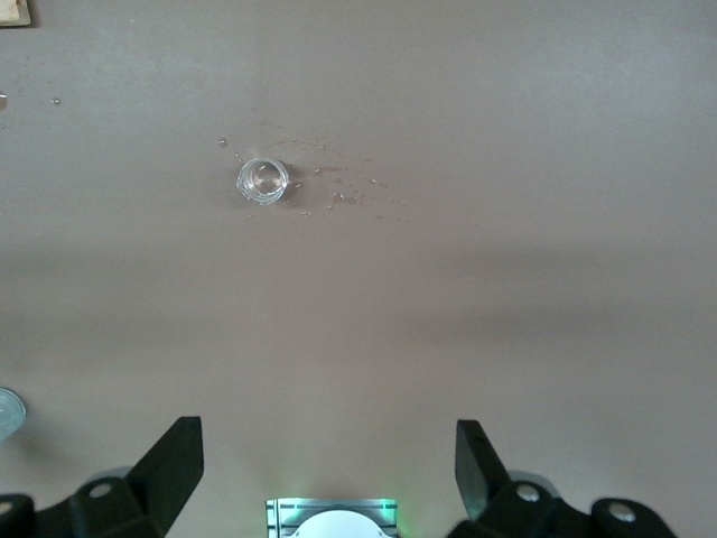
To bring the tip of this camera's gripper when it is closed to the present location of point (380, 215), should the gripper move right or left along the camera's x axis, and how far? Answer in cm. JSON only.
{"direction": "right", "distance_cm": 3.4}

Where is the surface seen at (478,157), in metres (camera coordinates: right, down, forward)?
(0.139, -0.134, 0.511)

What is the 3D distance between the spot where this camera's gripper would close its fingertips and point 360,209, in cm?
38.6

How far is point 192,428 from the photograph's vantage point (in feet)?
0.46

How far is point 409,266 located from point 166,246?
30.3 centimetres

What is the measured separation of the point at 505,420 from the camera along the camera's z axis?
2.025 ft

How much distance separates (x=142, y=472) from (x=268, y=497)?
2.002ft

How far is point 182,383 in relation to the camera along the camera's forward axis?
0.59 metres

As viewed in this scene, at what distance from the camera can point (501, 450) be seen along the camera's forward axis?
24.88 inches

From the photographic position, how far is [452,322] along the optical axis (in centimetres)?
57.1

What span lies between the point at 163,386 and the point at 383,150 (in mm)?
428

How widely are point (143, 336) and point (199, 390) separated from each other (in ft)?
0.34

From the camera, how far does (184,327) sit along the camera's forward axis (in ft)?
1.85

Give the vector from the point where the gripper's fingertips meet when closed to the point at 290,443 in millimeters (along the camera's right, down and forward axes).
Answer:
(-90, 187, 456)

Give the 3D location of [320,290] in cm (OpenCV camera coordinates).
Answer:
(-5.2, 2.5, 55.4)

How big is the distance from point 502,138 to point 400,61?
0.482 ft

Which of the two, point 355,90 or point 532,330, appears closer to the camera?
point 355,90

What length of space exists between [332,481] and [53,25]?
2.192 feet

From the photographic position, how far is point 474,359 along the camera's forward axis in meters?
0.59

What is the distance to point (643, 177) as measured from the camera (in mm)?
523

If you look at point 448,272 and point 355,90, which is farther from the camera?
point 448,272

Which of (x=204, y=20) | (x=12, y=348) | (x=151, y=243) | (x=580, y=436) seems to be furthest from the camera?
(x=580, y=436)

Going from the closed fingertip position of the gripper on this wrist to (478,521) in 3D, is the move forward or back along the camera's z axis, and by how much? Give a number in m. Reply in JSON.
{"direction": "back", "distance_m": 0.075}

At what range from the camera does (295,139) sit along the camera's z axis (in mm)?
500

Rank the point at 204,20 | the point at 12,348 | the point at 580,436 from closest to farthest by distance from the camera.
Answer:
the point at 204,20 → the point at 12,348 → the point at 580,436

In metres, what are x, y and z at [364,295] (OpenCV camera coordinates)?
(0.004, 0.031, 0.557)

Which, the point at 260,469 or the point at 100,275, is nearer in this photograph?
the point at 100,275
